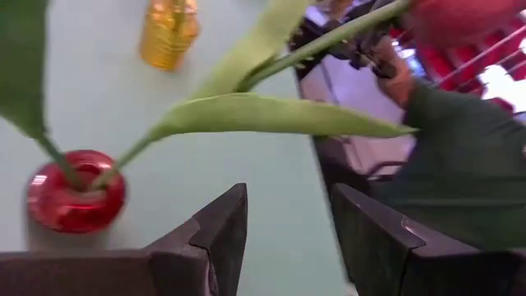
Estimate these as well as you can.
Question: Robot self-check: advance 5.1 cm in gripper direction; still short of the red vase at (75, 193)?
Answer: no

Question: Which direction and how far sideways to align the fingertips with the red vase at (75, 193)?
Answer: left 116 mm

